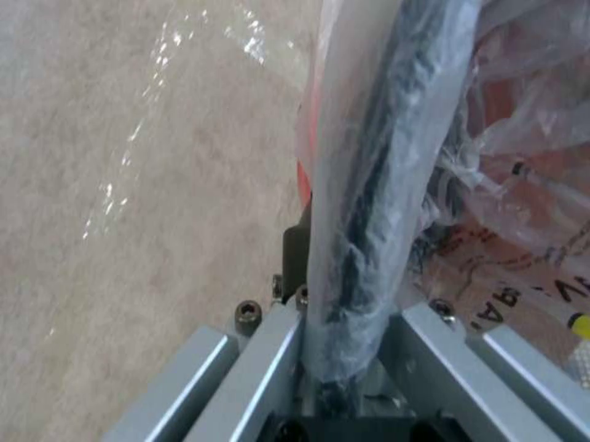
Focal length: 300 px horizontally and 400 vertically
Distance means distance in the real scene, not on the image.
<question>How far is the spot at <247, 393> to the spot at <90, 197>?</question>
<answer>47.2cm</answer>
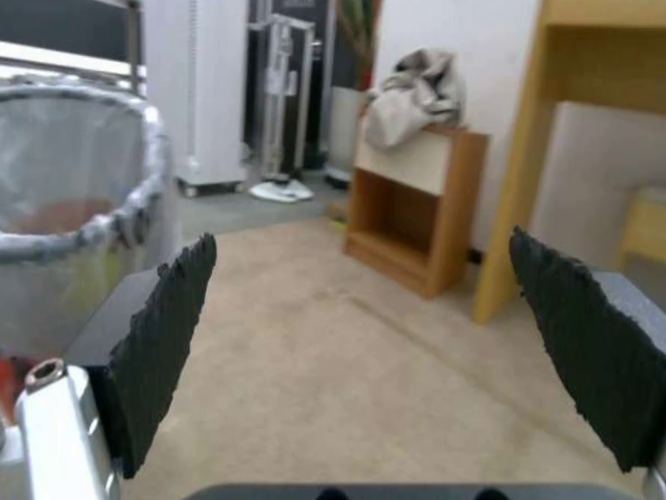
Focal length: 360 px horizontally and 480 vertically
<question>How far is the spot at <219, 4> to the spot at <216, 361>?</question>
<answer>136.0cm</answer>
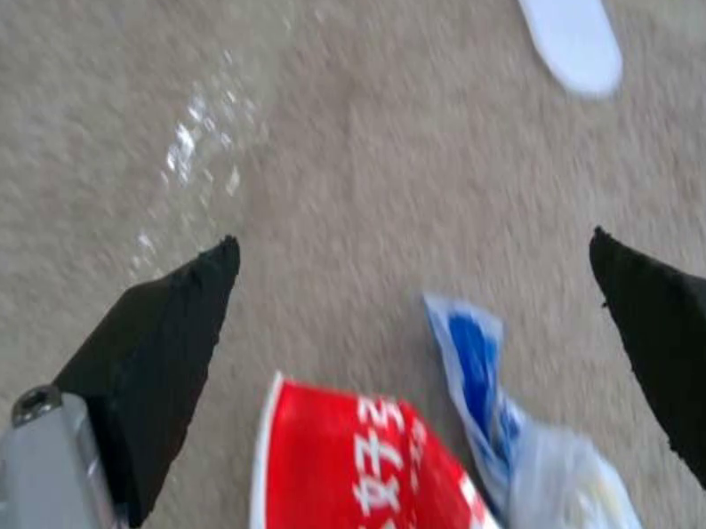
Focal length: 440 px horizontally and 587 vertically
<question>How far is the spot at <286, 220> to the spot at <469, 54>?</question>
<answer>16.2cm</answer>
